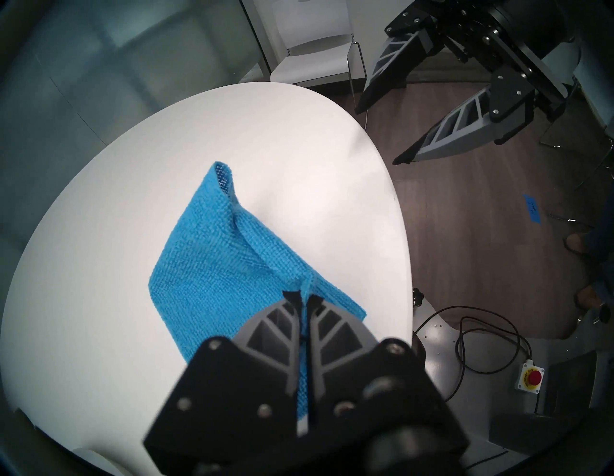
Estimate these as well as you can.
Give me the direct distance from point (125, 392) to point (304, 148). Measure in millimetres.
The distance is about 291 millimetres.

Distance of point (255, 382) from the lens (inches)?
Roughly 2.4 inches.

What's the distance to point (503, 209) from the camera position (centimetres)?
About 89.3 centimetres from the camera.

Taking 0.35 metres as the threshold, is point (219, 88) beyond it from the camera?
yes

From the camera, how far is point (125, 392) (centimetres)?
Maybe 15.7 centimetres.

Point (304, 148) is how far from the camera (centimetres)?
26.1 centimetres or so.

